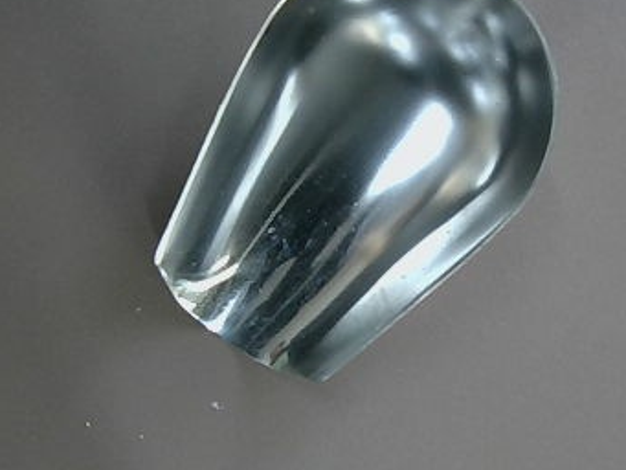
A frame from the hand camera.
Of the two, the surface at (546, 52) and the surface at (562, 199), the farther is the surface at (562, 199).
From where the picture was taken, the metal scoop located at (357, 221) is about 10.9 inches away.
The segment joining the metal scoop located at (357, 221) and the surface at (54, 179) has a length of 4.1 inches.
